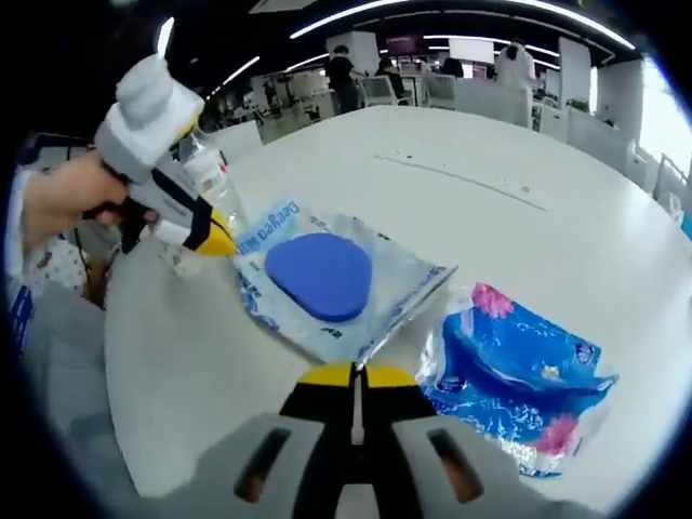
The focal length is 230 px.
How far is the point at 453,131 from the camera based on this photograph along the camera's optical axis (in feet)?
1.517

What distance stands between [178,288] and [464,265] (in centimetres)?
31.9

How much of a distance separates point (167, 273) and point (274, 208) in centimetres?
19.6

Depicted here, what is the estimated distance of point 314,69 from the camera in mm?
3436

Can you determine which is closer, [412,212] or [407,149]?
[412,212]

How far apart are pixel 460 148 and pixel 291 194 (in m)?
0.328

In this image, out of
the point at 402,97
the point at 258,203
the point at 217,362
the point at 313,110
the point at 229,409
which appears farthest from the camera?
the point at 313,110

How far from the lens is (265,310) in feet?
0.564

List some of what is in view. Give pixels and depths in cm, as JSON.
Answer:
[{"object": "blue packet", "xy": [519, 380], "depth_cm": 8.8}]

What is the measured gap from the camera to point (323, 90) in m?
3.186

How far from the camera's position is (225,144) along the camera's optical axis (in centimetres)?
149.6

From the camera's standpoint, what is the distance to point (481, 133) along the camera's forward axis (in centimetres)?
44.5

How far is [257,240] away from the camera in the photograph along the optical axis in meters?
0.230

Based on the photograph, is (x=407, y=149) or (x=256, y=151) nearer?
(x=407, y=149)

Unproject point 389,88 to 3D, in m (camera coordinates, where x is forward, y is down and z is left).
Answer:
(1.971, -1.951, -0.384)

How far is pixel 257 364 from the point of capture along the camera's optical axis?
146mm

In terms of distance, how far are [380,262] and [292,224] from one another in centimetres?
11.3

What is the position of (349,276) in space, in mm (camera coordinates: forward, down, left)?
(178, 11, 4)
